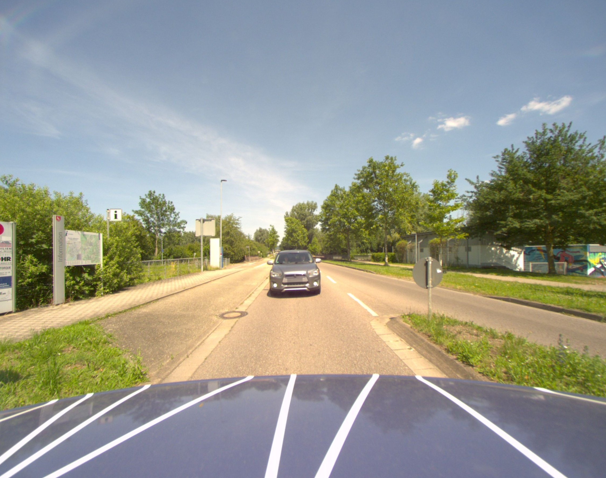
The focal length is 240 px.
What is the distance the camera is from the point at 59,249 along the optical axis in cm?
627

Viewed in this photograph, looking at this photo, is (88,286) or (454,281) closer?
(88,286)

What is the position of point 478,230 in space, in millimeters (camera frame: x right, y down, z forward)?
(15185, -638, 21956)

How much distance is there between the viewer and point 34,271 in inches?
241

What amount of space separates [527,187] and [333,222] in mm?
23119

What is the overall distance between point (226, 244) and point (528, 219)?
38490 mm

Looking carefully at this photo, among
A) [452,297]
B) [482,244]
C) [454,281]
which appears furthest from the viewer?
[482,244]

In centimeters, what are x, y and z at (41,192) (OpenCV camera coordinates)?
(-815, -143, 732)

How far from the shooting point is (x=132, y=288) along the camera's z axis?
989 cm

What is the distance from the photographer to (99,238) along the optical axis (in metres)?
7.63

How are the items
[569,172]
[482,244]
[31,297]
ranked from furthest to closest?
[482,244] → [569,172] → [31,297]

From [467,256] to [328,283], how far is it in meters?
22.0

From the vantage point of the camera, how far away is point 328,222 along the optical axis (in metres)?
40.7

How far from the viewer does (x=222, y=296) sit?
9015 mm

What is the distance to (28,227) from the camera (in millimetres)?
6091

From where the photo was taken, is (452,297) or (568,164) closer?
(452,297)

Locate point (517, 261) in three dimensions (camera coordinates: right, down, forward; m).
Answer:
(21.30, 2.31, 25.10)

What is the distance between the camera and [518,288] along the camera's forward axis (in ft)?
37.6

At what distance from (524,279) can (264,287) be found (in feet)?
58.4

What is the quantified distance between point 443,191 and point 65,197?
2028 cm

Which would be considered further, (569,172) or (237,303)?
(569,172)

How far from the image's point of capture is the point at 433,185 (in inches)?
708

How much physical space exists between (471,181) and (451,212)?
572 cm
